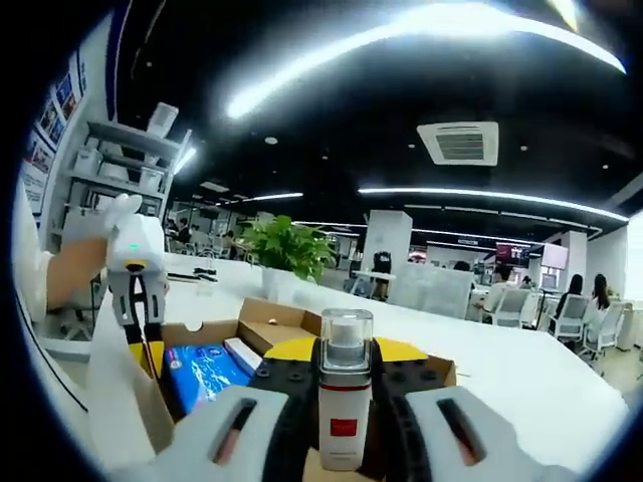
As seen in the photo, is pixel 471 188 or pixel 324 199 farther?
pixel 324 199

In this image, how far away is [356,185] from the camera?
14.220ft

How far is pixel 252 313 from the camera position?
0.318 metres

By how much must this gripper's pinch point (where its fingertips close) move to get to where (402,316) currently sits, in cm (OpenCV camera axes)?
(26.8, 25.4, 71.8)

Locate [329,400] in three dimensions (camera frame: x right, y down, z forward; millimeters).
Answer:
(-4, 81, 89)

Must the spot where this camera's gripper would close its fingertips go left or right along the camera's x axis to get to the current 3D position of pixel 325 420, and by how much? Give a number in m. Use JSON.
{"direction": "left", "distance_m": 0.018}

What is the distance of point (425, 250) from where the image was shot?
5.073 meters

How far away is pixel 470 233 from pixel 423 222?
51.40 inches

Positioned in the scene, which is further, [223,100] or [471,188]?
[471,188]

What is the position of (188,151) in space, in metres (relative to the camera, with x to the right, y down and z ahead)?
(-2.938, -1.850, 3.098)

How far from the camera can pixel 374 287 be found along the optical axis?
4474mm

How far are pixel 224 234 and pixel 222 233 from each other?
2.52 inches

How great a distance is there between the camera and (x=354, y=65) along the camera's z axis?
4.860 feet

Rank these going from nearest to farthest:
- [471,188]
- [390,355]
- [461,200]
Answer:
[390,355]
[471,188]
[461,200]

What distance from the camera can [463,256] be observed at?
4.598 meters

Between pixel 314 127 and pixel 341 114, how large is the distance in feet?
1.611

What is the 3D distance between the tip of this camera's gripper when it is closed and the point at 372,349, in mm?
29

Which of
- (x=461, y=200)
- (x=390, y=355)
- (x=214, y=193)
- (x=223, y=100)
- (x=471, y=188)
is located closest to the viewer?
(x=390, y=355)

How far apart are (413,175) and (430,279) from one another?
2.775 m

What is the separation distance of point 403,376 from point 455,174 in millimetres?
3646

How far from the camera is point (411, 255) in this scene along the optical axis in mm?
5187

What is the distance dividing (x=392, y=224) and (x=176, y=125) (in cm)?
538.0

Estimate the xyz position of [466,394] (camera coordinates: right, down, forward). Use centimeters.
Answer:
(4.5, 5.2, 5.0)

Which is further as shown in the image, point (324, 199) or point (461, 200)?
point (324, 199)

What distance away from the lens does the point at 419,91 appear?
5.328 feet

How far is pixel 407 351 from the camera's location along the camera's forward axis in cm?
8.6

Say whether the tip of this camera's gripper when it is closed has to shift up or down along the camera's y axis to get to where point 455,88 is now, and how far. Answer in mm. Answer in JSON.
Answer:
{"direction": "up", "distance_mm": 1587}
